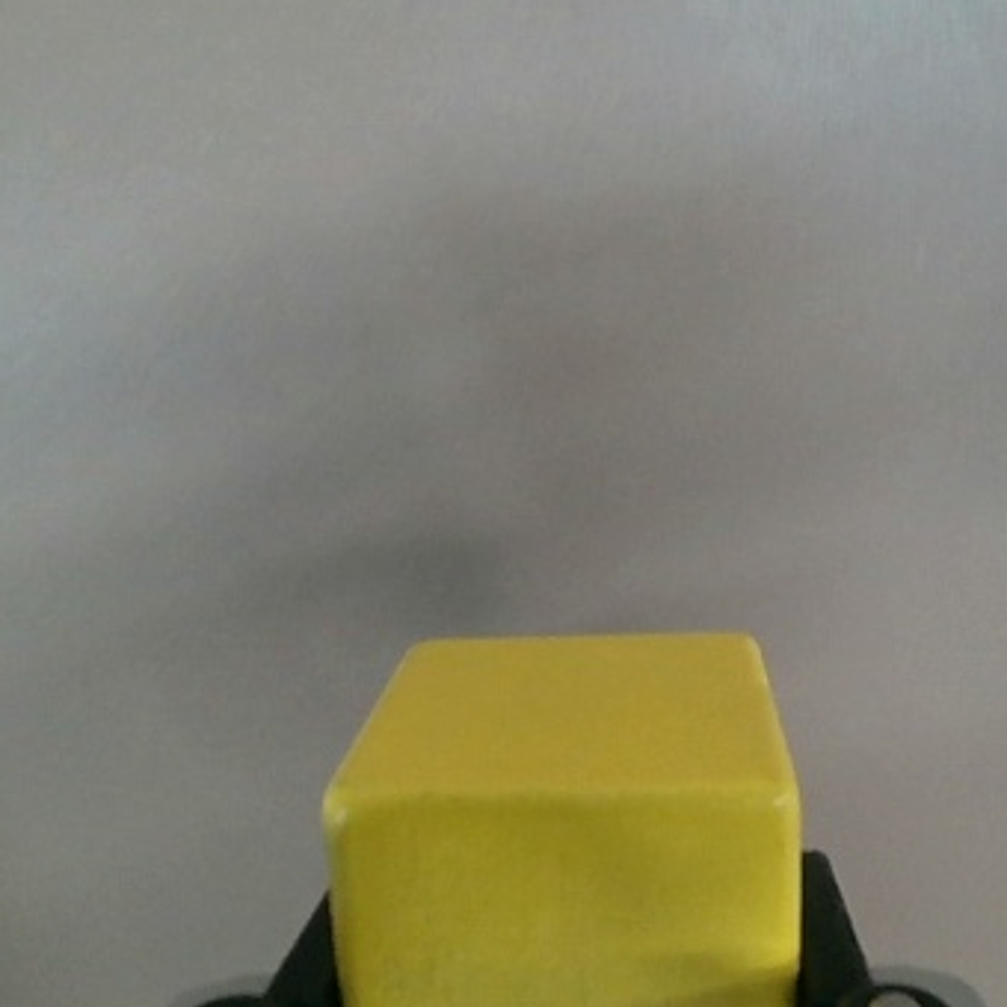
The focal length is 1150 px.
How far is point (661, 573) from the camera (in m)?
0.306
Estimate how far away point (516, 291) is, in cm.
28.5
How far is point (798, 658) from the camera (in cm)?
31.2
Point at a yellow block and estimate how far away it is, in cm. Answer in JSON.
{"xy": [567, 813], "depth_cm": 11.7}
